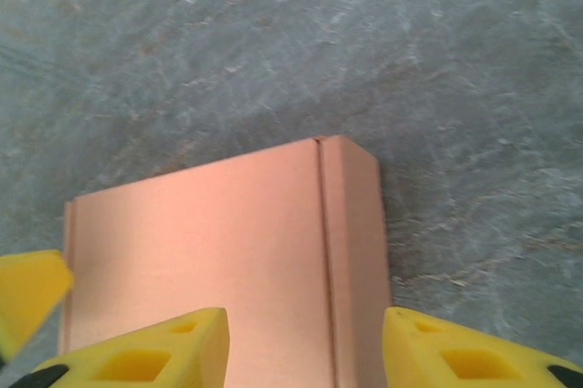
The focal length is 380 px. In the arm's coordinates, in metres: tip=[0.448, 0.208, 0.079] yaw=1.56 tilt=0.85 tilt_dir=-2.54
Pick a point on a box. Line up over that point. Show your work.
Box: pixel (213, 253)
Where the gripper would land: (342, 315)
Gap right in the image ~ -0.050 m
Gap up in the image ~ 0.018 m
Image right, in the arm's axes = (cos(yaw), sin(yaw)) = (cos(1.56), sin(1.56)) = (0.011, 1.000)
Image up, in the arm's axes = (-sin(yaw), cos(yaw)) = (-1.000, 0.011)
Move = gap right * image right + gap up * image up = -0.050 * (0.011, 1.000) + 0.018 * (-1.000, 0.011) = (-0.019, -0.050) m
Target = tip + move = (0.448, 0.208) + (-0.019, -0.050) = (0.429, 0.158) m
Distance to move = sqrt((-0.019)**2 + (-0.050)**2) = 0.053 m
Lined up to begin with (within 0.02 m)? 0.053 >= 0.02, so no
